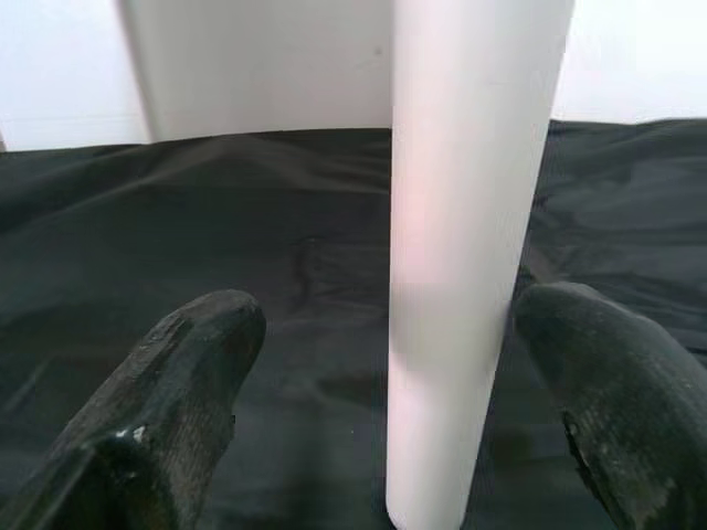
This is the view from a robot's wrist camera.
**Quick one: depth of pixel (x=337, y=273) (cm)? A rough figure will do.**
27 cm

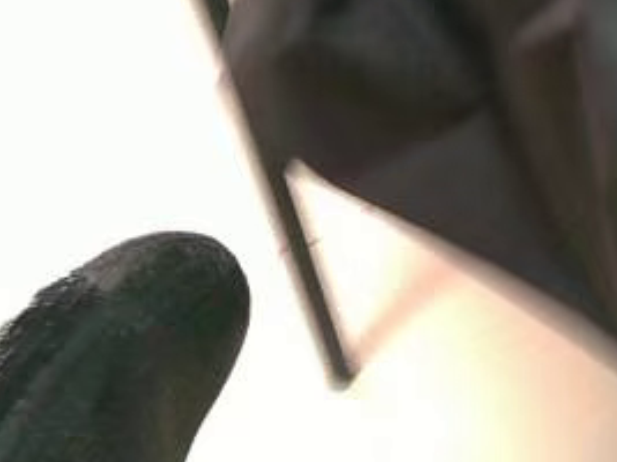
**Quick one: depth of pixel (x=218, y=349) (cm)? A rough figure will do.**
10 cm

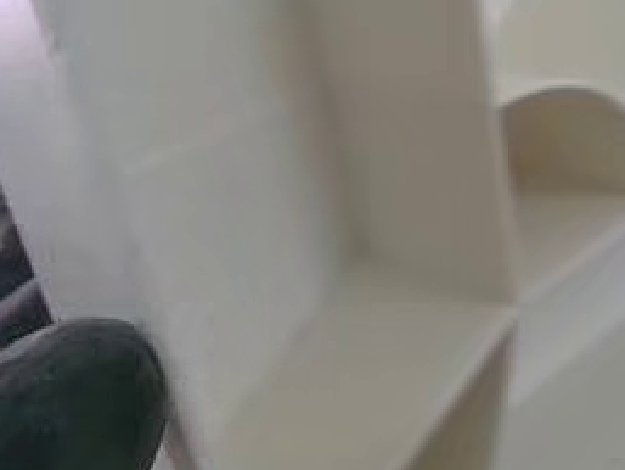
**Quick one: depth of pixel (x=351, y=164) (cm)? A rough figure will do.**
12 cm

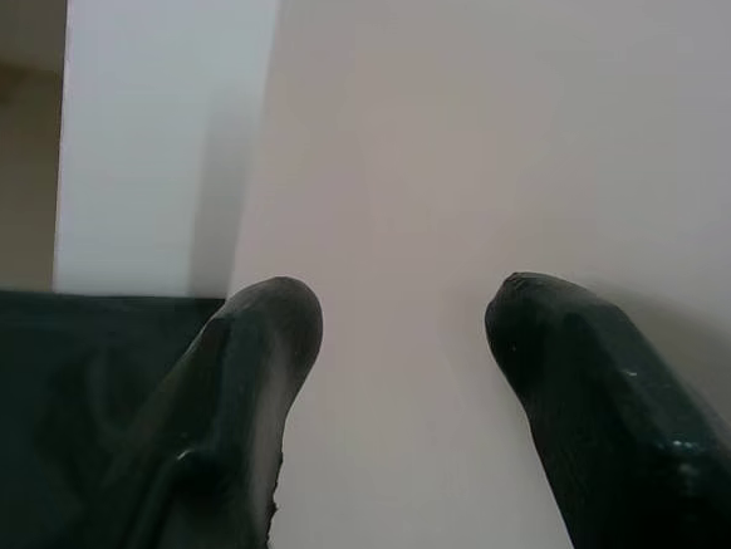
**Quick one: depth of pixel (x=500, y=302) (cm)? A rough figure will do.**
10 cm

